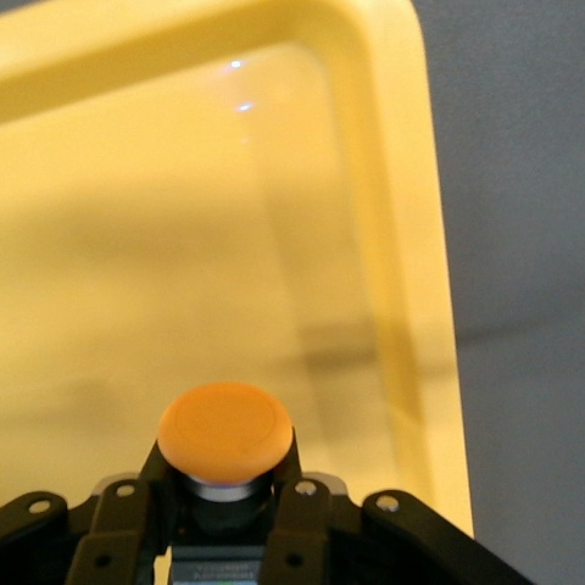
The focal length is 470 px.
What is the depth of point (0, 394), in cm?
20.8
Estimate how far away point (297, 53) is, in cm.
15.2
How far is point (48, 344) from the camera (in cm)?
19.8
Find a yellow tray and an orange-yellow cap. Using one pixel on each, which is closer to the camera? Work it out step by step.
Yellow tray: pixel (127, 204), depth ≈ 17.3 cm
Orange-yellow cap: pixel (224, 433), depth ≈ 13.2 cm
Depths: 13.2 < 17.3
Closer: orange-yellow cap
